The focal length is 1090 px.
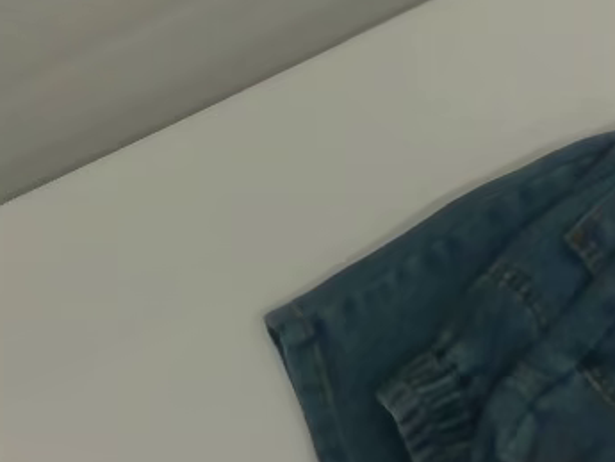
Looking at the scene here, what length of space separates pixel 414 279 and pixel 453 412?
86mm

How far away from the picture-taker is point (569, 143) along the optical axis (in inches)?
26.48

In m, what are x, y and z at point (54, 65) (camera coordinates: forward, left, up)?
(0.693, 0.155, 0.102)

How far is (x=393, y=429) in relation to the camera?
598 millimetres

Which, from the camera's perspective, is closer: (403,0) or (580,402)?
(580,402)

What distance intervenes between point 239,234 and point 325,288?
0.227ft

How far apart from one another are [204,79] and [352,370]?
0.782 ft

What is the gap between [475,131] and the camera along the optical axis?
2.246ft

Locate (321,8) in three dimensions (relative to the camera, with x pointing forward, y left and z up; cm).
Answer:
(74.6, -1.0, 14.9)

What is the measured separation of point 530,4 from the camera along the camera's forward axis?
0.719 metres

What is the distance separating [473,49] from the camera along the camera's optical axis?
71.0cm

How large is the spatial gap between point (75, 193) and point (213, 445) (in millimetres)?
190

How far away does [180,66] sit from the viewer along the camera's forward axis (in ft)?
2.398

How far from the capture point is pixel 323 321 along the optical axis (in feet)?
2.068

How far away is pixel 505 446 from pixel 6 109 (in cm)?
37.3

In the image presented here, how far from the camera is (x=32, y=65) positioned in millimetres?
686

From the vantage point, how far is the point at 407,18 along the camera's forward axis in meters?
0.725

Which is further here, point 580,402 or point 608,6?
point 608,6

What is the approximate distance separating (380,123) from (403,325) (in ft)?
0.470

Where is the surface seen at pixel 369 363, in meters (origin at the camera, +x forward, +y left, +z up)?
(0.615, -0.035, -0.075)
